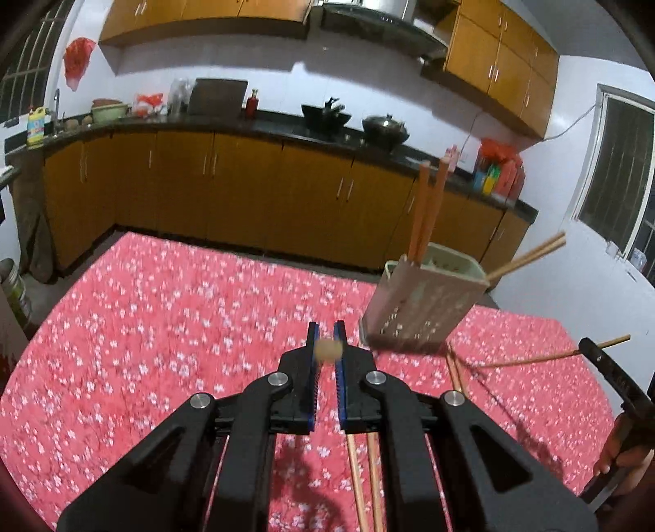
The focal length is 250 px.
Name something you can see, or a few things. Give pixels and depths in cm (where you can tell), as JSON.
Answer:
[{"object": "beige perforated utensil holder", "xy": [422, 305], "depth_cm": 28.9}, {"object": "red floral cloth", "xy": [164, 327], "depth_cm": 25.7}, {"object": "wooden chopstick", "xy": [328, 349]}]

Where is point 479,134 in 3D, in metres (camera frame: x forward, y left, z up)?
(1.661, -1.312, 1.127)

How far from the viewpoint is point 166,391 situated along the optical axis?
195 millimetres

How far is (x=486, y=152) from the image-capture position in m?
1.630

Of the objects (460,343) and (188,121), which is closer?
(460,343)

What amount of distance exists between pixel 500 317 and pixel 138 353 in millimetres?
684

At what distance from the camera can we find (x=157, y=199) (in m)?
1.243

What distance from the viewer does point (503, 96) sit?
1.164 m

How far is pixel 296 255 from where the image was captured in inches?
62.13

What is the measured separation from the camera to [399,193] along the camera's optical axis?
1.372 metres

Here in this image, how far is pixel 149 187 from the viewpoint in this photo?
1.192 meters

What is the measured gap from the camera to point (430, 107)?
155.5cm

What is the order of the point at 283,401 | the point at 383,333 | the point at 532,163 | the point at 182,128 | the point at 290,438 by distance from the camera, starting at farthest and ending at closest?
the point at 532,163 > the point at 182,128 > the point at 383,333 > the point at 290,438 > the point at 283,401

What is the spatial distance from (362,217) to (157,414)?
1.391 meters

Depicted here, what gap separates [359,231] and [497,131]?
1664 millimetres

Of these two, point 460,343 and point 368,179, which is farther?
point 368,179

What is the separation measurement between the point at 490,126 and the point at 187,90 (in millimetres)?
2453

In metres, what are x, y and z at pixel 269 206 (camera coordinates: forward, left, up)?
(1.362, 0.319, 0.329)
